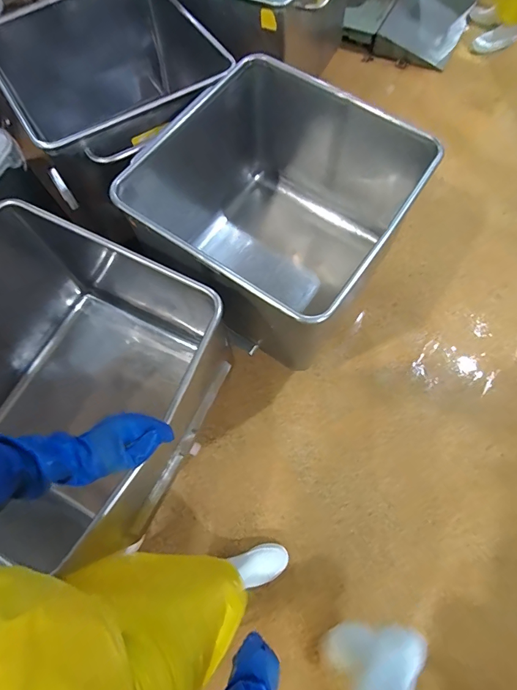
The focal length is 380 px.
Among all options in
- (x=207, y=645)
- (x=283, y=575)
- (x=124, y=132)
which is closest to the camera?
(x=207, y=645)

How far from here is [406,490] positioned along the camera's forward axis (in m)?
1.29

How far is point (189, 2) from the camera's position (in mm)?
1328

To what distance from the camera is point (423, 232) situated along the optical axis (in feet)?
5.31

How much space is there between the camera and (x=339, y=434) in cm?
138.7

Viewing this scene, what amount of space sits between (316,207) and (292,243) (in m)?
0.18

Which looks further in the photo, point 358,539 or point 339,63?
point 339,63

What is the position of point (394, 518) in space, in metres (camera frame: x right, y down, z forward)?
(0.445, 0.562, 1.258)

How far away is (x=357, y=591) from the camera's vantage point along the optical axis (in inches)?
47.16

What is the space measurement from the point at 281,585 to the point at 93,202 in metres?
1.36

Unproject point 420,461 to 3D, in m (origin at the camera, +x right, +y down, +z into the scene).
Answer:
(0.557, 0.397, 1.319)

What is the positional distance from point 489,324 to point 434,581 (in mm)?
922

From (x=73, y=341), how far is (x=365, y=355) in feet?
3.59

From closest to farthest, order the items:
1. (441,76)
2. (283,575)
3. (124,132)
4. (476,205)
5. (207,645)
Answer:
(207,645)
(124,132)
(283,575)
(476,205)
(441,76)

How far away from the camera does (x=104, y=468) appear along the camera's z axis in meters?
0.60

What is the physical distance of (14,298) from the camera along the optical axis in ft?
3.95

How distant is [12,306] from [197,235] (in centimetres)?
64.1

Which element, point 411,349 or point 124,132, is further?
point 411,349

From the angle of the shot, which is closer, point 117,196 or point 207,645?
point 207,645

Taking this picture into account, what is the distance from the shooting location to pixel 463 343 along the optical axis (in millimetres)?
1449

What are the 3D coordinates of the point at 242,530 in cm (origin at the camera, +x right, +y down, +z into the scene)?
(-5.2, 61.7, 130.2)

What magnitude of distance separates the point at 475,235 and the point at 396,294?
45.2 cm

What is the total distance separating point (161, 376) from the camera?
1.34 m
